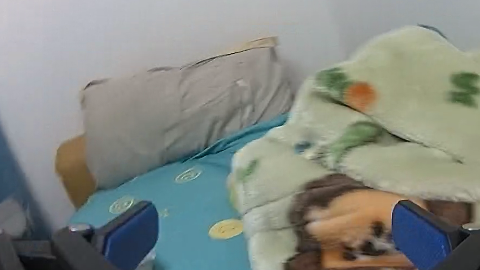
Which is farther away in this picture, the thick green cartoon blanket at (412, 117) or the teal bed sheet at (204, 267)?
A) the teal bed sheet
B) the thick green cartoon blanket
A
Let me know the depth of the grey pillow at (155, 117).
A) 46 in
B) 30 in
A
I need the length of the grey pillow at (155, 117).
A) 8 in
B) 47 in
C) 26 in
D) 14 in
C
